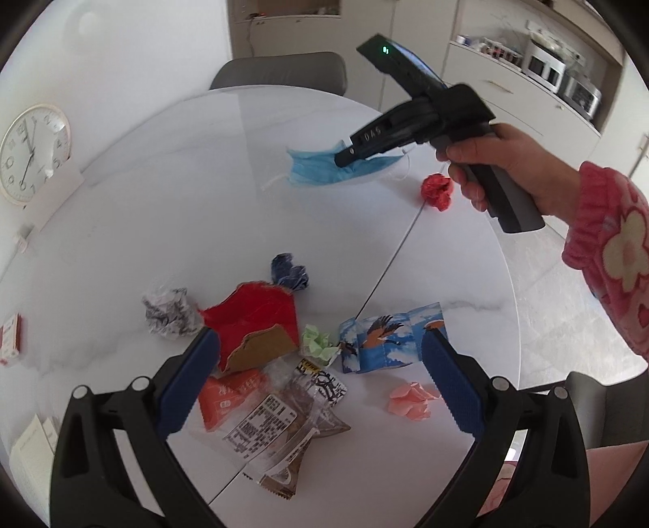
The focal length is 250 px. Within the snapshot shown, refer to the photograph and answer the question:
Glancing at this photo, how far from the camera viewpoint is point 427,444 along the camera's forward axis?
17.8 centimetres

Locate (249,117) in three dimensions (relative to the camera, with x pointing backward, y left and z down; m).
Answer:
(-0.480, 0.159, -0.333)

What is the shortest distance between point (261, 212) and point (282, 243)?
62 mm

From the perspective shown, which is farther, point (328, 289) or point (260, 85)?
point (260, 85)

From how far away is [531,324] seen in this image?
983 mm

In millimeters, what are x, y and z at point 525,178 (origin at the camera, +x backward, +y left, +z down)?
(-131, -153, -64)

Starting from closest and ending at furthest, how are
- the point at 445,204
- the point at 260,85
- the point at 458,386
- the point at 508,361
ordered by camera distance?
the point at 458,386 < the point at 508,361 < the point at 445,204 < the point at 260,85

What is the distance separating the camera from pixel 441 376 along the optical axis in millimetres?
88

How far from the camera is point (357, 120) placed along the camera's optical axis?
1.544 feet

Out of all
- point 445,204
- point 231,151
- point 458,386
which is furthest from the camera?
point 231,151

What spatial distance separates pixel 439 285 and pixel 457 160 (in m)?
0.155

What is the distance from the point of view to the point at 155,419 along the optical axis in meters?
0.055

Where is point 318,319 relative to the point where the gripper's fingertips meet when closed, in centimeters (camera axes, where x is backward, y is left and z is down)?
(-11.7, 0.1, 2.0)

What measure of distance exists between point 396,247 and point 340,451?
9.19 inches

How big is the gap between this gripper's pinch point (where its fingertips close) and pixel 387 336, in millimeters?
99

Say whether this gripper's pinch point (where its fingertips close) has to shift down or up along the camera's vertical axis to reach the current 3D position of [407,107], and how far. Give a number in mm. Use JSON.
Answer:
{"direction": "up", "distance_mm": 147}

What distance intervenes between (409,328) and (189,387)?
0.187 m

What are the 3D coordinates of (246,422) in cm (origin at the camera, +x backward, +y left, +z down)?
(-14.5, 5.2, 11.0)

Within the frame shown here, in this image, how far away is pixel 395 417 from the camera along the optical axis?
0.640 feet

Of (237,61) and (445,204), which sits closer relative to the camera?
(445,204)

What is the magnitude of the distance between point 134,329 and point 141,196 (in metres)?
0.246

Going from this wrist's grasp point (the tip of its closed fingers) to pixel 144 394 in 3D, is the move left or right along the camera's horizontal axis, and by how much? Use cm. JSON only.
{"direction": "left", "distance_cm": 5.7}

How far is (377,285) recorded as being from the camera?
27.0 centimetres

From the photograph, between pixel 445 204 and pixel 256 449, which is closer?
pixel 256 449

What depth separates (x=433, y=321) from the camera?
0.663ft

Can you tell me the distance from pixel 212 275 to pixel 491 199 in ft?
0.964

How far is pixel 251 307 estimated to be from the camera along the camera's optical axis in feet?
0.708
